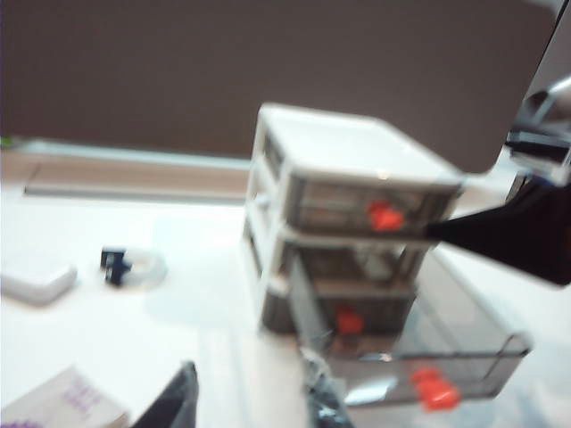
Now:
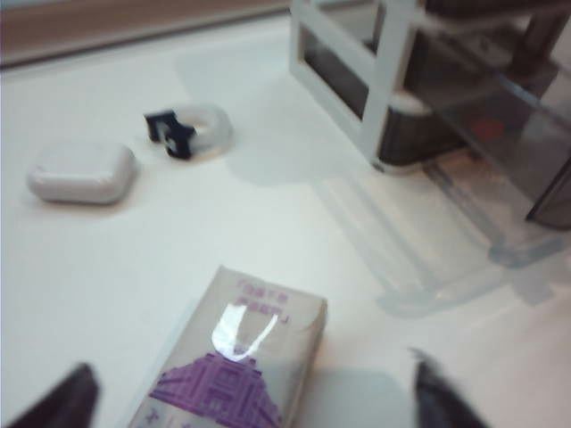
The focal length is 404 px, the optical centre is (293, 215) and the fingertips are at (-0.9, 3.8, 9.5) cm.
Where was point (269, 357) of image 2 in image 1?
out of view
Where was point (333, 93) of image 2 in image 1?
[255, 268]
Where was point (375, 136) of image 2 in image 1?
[261, 306]
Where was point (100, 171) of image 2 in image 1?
[43, 278]
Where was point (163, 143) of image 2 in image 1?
[105, 271]
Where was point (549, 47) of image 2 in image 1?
[413, 272]
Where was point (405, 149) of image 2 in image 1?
[283, 322]
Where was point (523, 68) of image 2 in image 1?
[388, 282]
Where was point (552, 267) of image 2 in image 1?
out of view
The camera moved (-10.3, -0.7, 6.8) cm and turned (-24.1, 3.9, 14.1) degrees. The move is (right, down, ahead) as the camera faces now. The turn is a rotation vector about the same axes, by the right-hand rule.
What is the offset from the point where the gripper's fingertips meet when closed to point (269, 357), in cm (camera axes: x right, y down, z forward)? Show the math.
Same point in image 1: out of view, so can't triangulate
Depth ≈ 15.8 cm
Right of the camera = (x - centre x) · depth / focal length = (269 - 293) · 15.8 / 404 = -0.9 cm
Down from the camera = (y - centre y) · depth / focal length = (357 - 215) · 15.8 / 404 = 5.6 cm
Offset = (right, down, depth) - fingertips = (-0.9, 5.6, 15.8) - (-0.9, 3.8, 9.5) = (0.0, 1.8, 6.3) cm
Would the fingertips close on that exact spot? no
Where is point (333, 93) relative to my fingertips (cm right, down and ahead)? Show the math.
Same point in image 1: (255, 268)
Lens distortion: small
With the camera's turn undone = (255, 268) rotated by (24.1, -3.9, -14.1) degrees = (218, 108)
Disparity in x = 218 - 333 = -115 px
Pixels from centre = 218 - 293 = -75 px
Depth = (focal length · move right - pixels from centre · move ahead) / disparity = (404 · (-10.3) - (-75) · 6.8) / (-115) = (-4161.2 - (-510)) / (-115) = -3651.2 / (-115) = 31.7 cm
Right of the camera = (x - centre x) · depth / focal length = (333 - 293) · 31.7 / 404 = 3.1 cm
Down from the camera = (y - centre y) · depth / focal length = (93 - 215) · 31.7 / 404 = -9.6 cm
Offset = (right, down, depth) - fingertips = (3.1, -9.6, 31.7) - (-0.9, 3.8, 9.5) = (4.0, -13.4, 22.2) cm
Would the fingertips close on that exact spot? no
